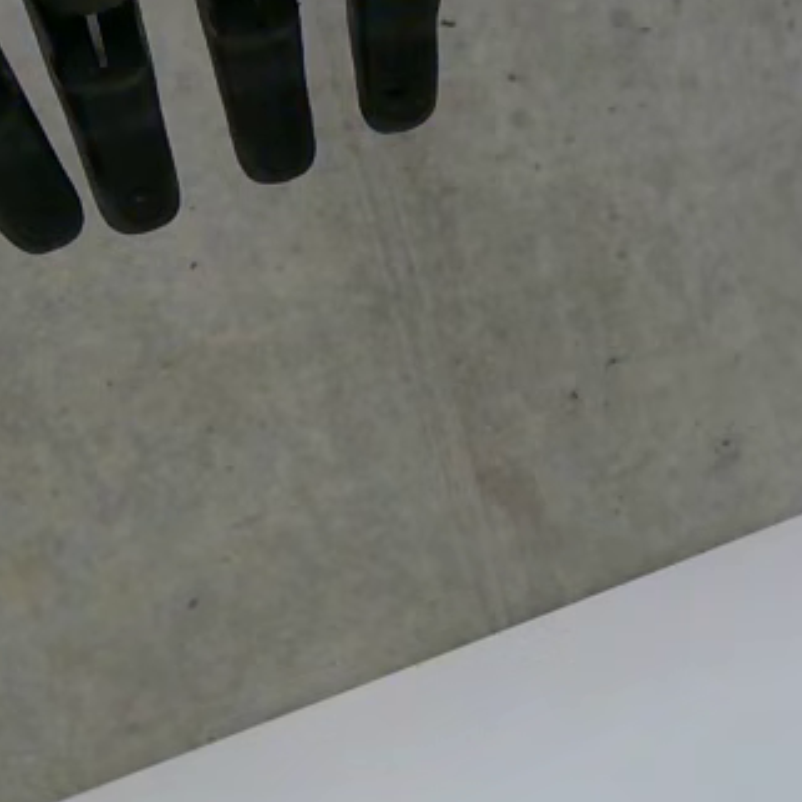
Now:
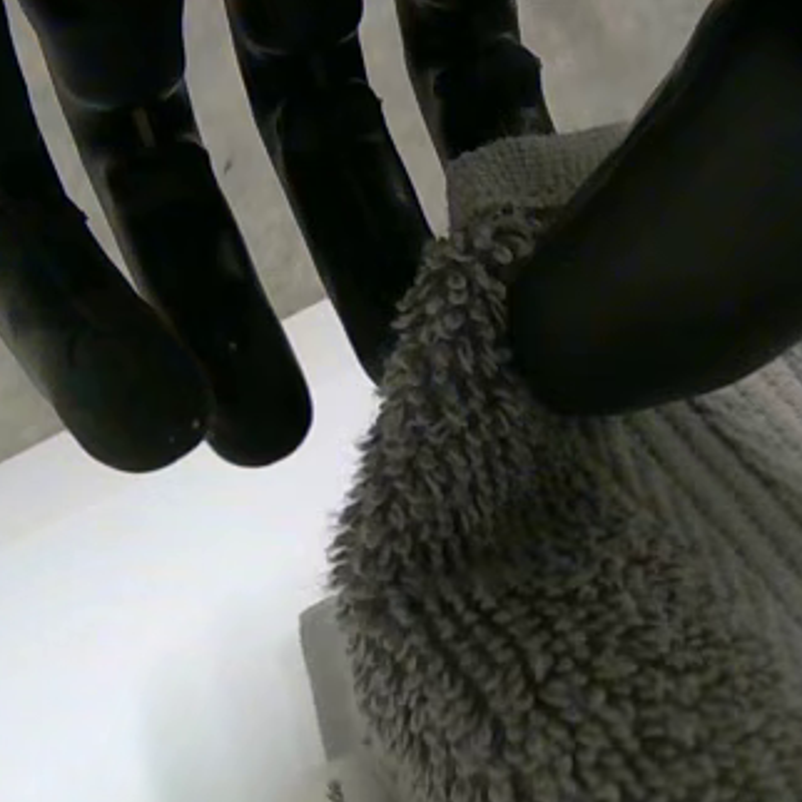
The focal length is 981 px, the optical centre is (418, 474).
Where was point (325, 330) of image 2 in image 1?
[404, 695]
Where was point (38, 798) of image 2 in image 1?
out of view
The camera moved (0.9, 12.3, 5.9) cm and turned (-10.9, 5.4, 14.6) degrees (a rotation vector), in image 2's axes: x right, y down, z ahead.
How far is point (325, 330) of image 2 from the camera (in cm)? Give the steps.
In image 1: (404, 695)
Lens distortion: small
With the camera's turn undone = (404, 695) rotated by (10.9, -5.4, -14.6) degrees = (345, 515)
Shift in y = 515 - 330 = 185 px
Pixels from centre = 515 - 474 = 41 px
Depth = (focal length × move down - pixels from centre × move ahead) / shift = (981 × 12.3 - 41 × 5.9) / 185 = (12066.3 - 241.9) / 185 = 11824.4 / 185 = 63.9 cm
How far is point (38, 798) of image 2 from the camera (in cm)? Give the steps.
In image 1: out of view, so can't triangulate
Depth by eye ≈ 37.4 cm
